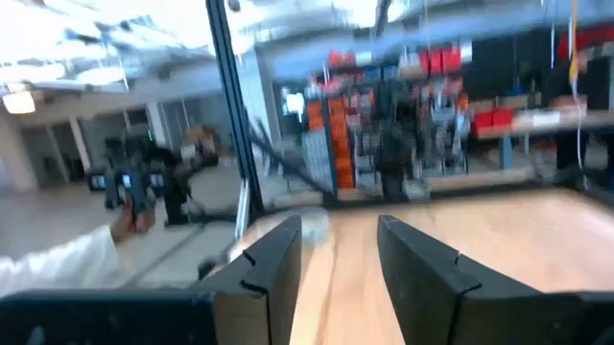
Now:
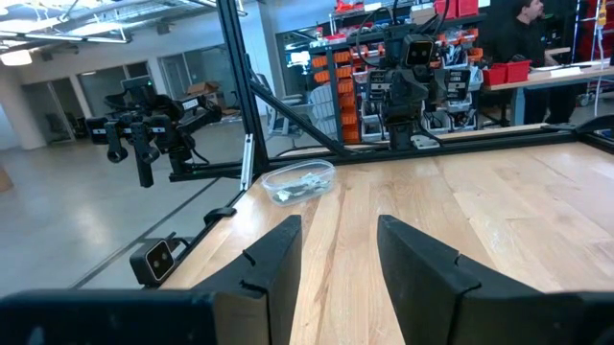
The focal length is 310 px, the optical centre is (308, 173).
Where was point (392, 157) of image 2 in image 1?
[385, 204]
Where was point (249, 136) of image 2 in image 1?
[245, 183]
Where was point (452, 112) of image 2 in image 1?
[442, 158]
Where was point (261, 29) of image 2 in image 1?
[258, 78]
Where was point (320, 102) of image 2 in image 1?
[315, 146]
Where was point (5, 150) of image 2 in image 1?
out of view
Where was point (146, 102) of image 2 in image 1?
[145, 151]
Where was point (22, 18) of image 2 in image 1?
[28, 64]
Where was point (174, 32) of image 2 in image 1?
[174, 77]
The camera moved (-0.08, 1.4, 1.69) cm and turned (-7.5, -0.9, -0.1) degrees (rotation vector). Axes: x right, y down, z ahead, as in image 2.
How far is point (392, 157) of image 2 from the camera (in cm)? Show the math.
In image 1: (385, 204)
Lens distortion: small
With the camera's turn undone = (385, 204) rotated by (7.5, 0.9, 0.1) degrees = (390, 163)
Parallax in y = 163 − 157 = 6 px, too small to triangulate
Depth by eye ≈ 72.8 cm
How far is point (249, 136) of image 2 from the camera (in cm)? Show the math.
In image 1: (245, 183)
Lens distortion: small
With the camera's turn undone = (245, 183) rotated by (7.5, 0.9, 0.1) degrees = (250, 142)
Parallax in y = 142 − 136 = 6 px, too small to triangulate
Depth by eye ≈ 76.2 cm
